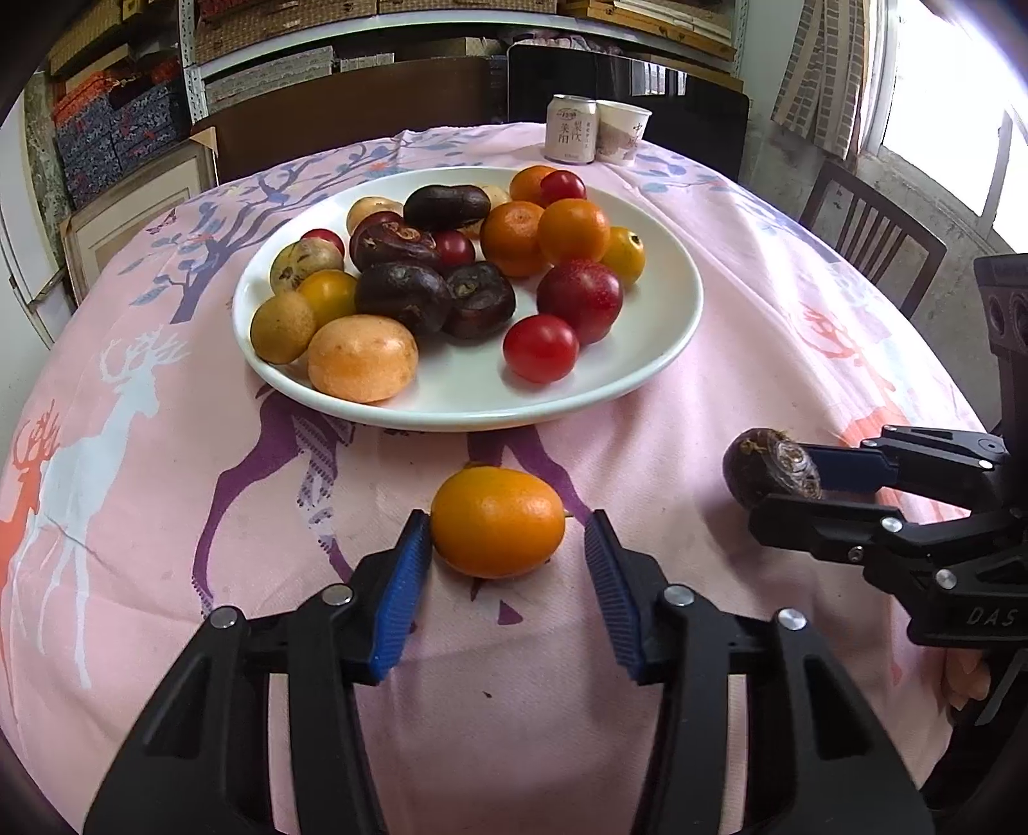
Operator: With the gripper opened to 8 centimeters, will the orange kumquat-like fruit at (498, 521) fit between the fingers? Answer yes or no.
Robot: Yes.
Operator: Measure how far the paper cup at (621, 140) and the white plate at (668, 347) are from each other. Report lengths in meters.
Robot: 0.413 meters.
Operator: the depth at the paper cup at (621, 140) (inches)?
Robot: 15.3 inches.
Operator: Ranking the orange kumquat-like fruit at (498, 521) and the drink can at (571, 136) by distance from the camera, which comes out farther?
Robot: The drink can.
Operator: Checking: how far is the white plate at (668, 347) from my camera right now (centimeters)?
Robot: 14.8 centimeters.
